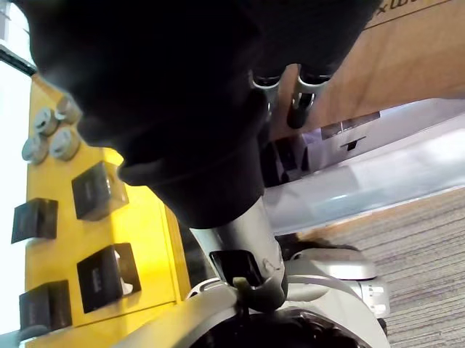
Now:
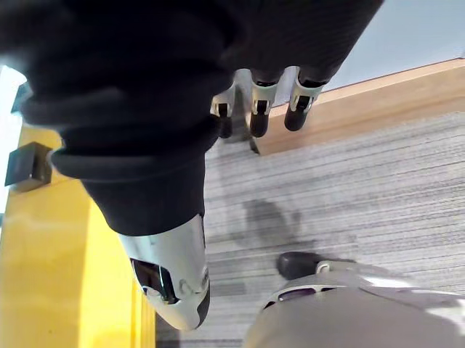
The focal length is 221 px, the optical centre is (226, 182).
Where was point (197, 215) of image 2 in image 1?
on the gripper
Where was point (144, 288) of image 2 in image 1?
on the gripper
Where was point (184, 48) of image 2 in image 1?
on the gripper
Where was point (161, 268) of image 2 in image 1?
on the gripper
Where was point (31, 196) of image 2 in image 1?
[62, 332]
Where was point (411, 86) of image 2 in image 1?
out of view
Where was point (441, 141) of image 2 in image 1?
out of view
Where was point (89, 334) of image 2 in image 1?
out of view
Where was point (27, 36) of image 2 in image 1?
on the gripper
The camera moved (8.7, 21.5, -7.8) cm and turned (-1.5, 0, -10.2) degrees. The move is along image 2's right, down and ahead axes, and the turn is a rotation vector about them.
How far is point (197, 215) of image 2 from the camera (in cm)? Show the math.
Same point in image 1: it moves with the camera, so can't triangulate
Depth by eye ≈ 6.6 cm
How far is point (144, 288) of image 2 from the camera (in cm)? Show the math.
Same point in image 1: it moves with the camera, so can't triangulate
Depth by eye ≈ 6.7 cm
